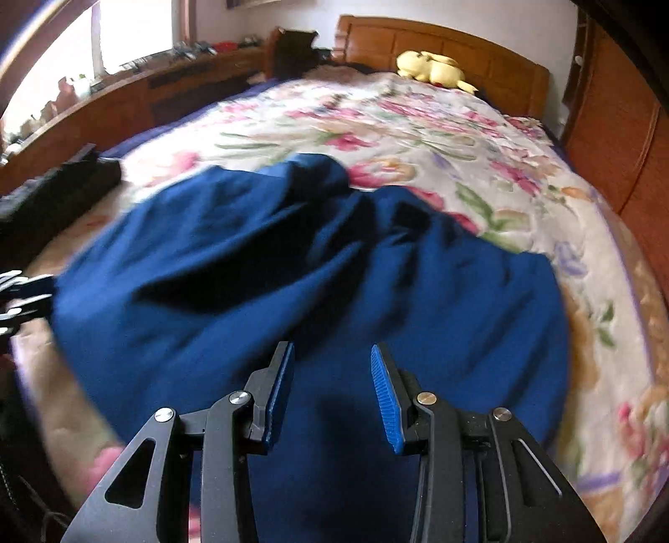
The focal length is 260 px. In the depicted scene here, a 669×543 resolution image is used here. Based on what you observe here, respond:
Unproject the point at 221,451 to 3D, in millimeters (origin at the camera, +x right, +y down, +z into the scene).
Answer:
(-29, 43, 52)

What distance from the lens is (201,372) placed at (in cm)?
13.8

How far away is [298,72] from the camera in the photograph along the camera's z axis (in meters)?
1.018

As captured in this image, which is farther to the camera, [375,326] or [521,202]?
[521,202]

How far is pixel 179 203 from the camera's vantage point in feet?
0.745

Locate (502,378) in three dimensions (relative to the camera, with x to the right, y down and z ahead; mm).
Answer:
(114, 64, 142)

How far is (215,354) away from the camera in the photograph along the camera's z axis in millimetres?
147

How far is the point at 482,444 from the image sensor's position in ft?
0.201

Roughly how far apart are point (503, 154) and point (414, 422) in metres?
0.666

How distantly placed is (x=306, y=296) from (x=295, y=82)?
113.3 cm

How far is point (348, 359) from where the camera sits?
0.495 feet

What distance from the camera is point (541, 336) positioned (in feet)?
0.539

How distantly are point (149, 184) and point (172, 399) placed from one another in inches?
13.96

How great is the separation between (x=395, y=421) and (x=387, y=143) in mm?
465

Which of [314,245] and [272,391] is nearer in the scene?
[272,391]

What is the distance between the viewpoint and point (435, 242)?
22.5 centimetres

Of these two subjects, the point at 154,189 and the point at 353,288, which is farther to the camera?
the point at 154,189

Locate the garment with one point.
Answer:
(293, 284)
